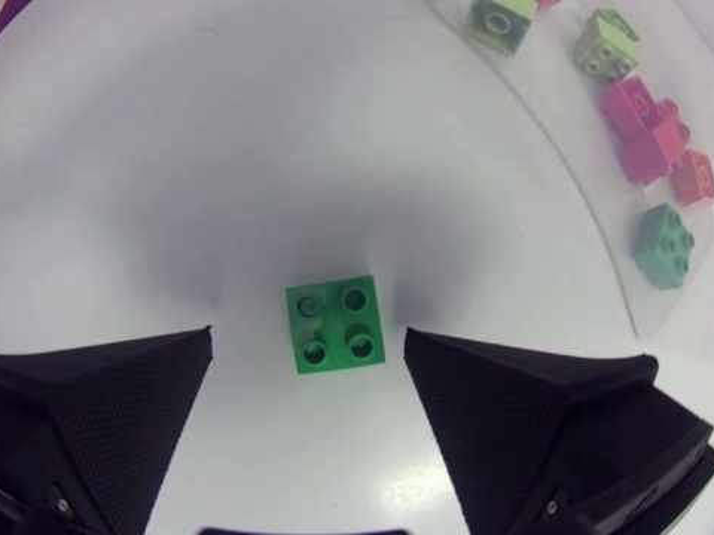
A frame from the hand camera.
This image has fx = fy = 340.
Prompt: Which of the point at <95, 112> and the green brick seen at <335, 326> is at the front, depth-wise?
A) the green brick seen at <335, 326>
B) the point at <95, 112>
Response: A)

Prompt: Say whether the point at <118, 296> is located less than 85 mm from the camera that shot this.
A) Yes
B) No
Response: B)

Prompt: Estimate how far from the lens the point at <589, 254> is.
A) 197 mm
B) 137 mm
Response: B)

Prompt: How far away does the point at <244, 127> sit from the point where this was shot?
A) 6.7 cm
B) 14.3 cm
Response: B)

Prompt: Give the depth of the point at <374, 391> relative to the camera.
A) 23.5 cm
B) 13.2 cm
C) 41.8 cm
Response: B)

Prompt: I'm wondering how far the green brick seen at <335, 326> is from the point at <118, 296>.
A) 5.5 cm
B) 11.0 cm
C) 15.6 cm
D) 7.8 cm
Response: B)

